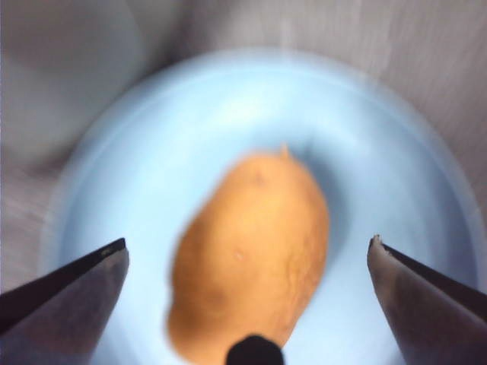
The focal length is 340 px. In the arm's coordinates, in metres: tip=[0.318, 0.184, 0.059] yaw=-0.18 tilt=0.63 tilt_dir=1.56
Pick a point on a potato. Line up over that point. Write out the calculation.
Potato: pixel (251, 259)
Where the gripper would land: (249, 247)
Error right in the picture ≈ 0.002 m
Error up in the picture ≈ -0.005 m
Picture right, in the arm's axes = (cos(yaw), sin(yaw)) = (cos(-0.18), sin(-0.18)) = (0.984, -0.179)
Picture up, in the arm's axes = (-sin(yaw), cos(yaw)) = (0.179, 0.984)
Move = error right × picture right + error up × picture up = 0.002 × (0.984, -0.179) + (-0.005) × (0.179, 0.984) = (0.001, -0.005) m
Target = tip + move = (0.318, 0.184) + (0.001, -0.005) = (0.319, 0.179) m
Distance to move = √(0.001² + (-0.005)²) = 0.005 m
Lined up to begin with (within 0.02 m)? 0.005 < 0.02, so yes
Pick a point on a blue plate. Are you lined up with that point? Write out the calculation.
Blue plate: pixel (380, 137)
Where the gripper would land: (249, 247)
Error right in the picture ≈ 0.063 m
Error up in the picture ≈ 0.057 m
Picture right, in the arm's axes = (cos(yaw), sin(yaw)) = (cos(-0.18), sin(-0.18)) = (0.984, -0.179)
Picture up, in the arm's axes = (-sin(yaw), cos(yaw)) = (0.179, 0.984)
Move = error right × picture right + error up × picture up = 0.063 × (0.984, -0.179) + 0.057 × (0.179, 0.984) = (0.072, 0.045) m
Target = tip + move = (0.318, 0.184) + (0.072, 0.045) = (0.390, 0.229) m
Distance to move = √(0.072² + 0.045²) = 0.085 m
Lined up (within 0.02 m)? 0.085 ≥ 0.02, so no
